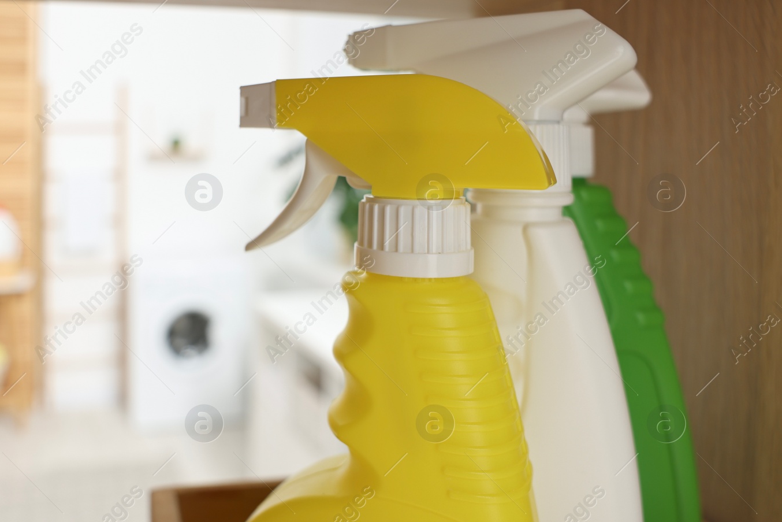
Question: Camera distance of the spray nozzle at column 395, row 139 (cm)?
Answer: Somewhere near 35.6 cm.

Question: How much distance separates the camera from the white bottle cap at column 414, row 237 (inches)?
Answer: It's 14.1 in away.

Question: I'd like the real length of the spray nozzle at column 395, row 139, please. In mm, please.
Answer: That's around 96 mm.

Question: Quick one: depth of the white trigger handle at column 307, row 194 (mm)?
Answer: The camera is 370 mm from the white trigger handle at column 307, row 194.

